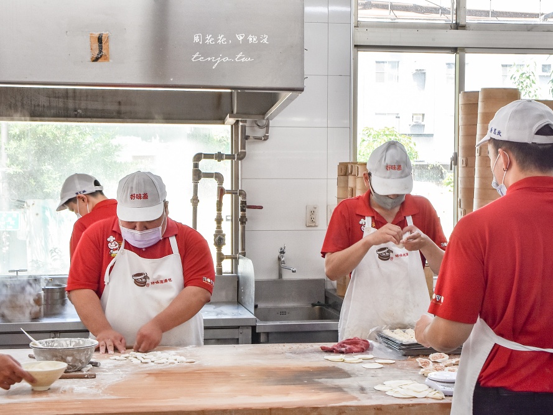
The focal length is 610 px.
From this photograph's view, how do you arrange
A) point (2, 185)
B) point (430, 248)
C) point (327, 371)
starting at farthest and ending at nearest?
1. point (2, 185)
2. point (430, 248)
3. point (327, 371)

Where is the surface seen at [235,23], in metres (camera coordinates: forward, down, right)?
(2.32, -0.70, -0.16)

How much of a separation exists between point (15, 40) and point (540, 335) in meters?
1.99

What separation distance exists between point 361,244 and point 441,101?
239cm

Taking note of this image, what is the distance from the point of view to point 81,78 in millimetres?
2242

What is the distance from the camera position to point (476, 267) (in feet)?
5.17

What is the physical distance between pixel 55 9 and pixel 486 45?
352 centimetres

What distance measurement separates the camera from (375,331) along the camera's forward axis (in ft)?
9.21

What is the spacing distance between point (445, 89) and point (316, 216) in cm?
146

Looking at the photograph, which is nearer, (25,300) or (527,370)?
(527,370)

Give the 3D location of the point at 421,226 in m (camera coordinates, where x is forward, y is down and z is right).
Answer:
(3.09, 0.10, 0.74)

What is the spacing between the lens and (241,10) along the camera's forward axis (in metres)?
2.32

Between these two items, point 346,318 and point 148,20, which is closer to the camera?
point 148,20

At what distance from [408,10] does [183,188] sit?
220 centimetres

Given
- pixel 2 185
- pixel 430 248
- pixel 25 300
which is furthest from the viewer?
pixel 2 185

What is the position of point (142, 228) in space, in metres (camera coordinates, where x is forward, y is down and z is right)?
(2.74, 0.09, -0.60)

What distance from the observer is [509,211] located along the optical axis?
159cm

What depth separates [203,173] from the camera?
4388mm

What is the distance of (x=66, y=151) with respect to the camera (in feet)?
14.0

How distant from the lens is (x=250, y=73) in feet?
7.63

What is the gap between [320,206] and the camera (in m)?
4.48

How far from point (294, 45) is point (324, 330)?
6.15 feet

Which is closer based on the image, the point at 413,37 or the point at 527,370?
the point at 527,370
